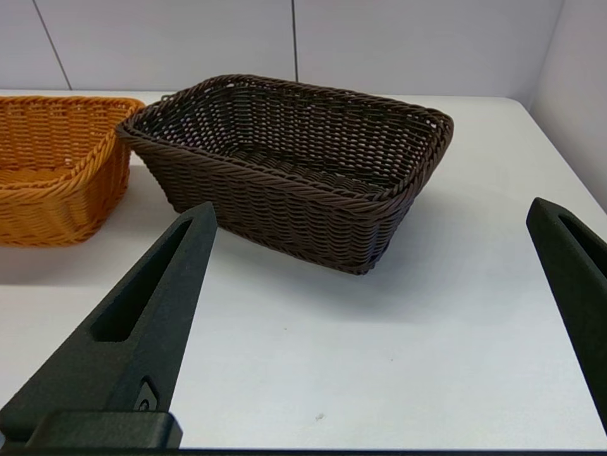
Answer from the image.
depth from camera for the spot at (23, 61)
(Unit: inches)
27.5 inches
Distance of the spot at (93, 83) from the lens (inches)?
28.3 inches
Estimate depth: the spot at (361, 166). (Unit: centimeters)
47.9 centimeters
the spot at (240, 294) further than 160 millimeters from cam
Yes
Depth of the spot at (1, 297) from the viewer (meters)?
0.329 meters
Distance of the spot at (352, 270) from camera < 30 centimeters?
No
